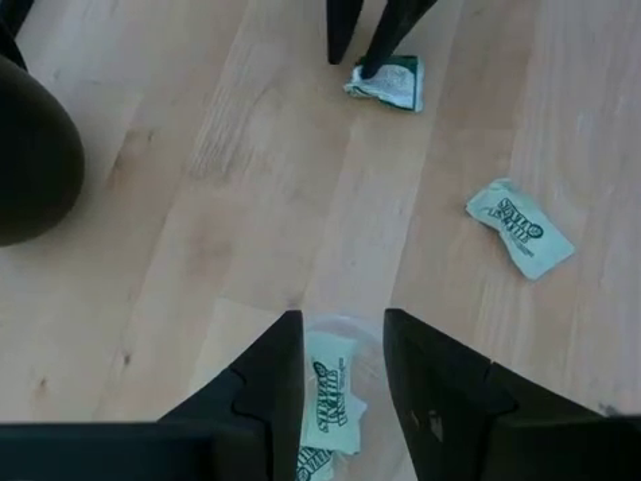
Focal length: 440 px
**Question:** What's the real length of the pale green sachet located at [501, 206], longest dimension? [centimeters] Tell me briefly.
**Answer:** Around 5.6 cm, longest side.

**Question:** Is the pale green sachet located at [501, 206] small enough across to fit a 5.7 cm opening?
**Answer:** Yes.

